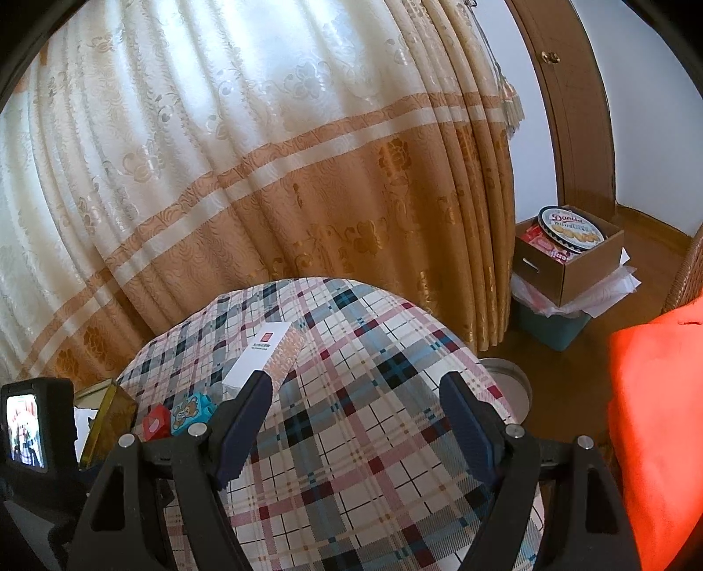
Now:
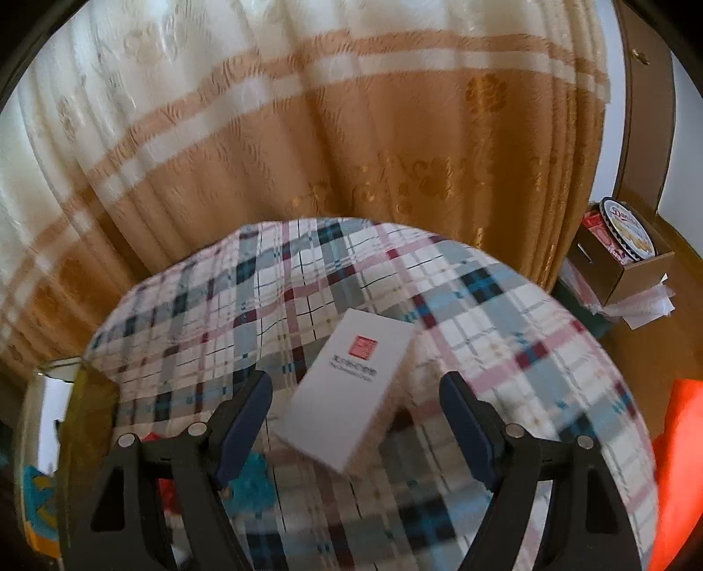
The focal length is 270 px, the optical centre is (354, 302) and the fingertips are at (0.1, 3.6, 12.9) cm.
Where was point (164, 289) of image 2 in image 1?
[169, 341]
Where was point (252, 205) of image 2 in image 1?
[226, 281]
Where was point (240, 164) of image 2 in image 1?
[214, 253]
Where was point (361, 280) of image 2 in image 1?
[281, 312]
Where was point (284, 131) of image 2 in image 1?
[237, 226]
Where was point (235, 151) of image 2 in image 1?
[209, 244]
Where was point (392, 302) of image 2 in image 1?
[294, 320]
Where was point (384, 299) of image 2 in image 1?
[290, 319]
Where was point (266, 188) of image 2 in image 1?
[232, 267]
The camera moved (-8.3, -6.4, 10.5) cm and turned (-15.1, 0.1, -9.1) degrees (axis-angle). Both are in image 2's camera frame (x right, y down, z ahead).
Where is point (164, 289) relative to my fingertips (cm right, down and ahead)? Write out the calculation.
Same point in image 1: (169, 341)
Lens distortion: too large to triangulate
Depth by eye ≈ 24.3 cm
Right of the camera ≈ -20.9 cm
Down from the camera ≈ -1.4 cm
Offset = (right, down, depth) - fingertips = (-20.9, -1.4, 24.3) - (0.1, 3.6, 12.9) = (-21.0, -5.0, 11.4) cm
Between the fingers? no
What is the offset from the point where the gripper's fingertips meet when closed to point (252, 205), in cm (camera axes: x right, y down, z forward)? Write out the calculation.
Same point in image 1: (226, 281)
Lens distortion: too large to triangulate
Depth by eye ≈ 29.6 cm
Right of the camera ≈ -12.3 cm
Down from the camera ≈ -11.8 cm
Offset = (right, down, depth) - fingertips = (-12.3, -11.8, 29.6) - (0.1, 3.6, 12.9) = (-12.4, -15.4, 16.7) cm
Between the fingers? no
